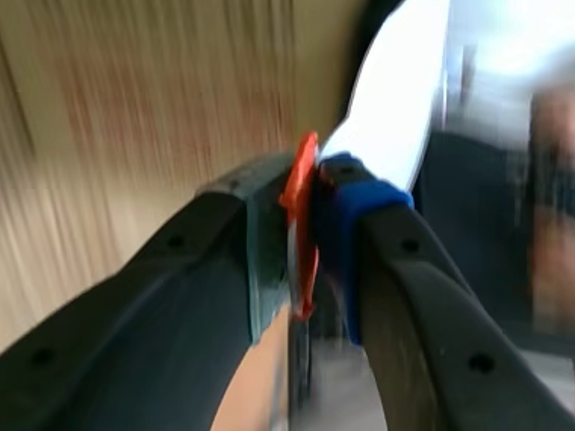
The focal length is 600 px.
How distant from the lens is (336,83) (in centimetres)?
14.6

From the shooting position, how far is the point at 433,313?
2.77 inches

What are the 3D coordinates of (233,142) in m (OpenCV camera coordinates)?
(-0.015, -0.021, 0.169)

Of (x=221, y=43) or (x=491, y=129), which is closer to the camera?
(x=221, y=43)

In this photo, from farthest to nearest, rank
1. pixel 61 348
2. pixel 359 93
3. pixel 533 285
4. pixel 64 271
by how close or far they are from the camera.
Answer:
pixel 533 285, pixel 64 271, pixel 359 93, pixel 61 348

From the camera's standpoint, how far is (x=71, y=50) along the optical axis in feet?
0.55

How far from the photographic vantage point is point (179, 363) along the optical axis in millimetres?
82

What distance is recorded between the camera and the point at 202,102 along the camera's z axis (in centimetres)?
16.3

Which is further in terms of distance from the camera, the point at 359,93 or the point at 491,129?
the point at 491,129

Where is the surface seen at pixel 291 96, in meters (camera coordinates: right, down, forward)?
(0.001, -0.031, 0.153)

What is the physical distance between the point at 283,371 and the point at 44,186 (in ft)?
1.80

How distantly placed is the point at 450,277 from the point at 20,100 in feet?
0.50

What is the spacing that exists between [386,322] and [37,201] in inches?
6.30

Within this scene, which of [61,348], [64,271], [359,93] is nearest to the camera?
[61,348]

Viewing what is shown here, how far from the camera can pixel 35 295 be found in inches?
8.76

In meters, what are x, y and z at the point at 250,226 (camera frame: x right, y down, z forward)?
(-0.006, 0.002, 0.102)

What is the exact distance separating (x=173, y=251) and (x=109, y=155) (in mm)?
108

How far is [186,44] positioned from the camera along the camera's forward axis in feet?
0.50

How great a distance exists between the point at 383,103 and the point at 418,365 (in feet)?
0.34

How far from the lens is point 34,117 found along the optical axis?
18.8 centimetres

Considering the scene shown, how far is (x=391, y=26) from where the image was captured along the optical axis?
0.14 meters

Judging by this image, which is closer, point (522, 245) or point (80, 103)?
point (80, 103)

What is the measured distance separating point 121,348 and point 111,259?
203 millimetres
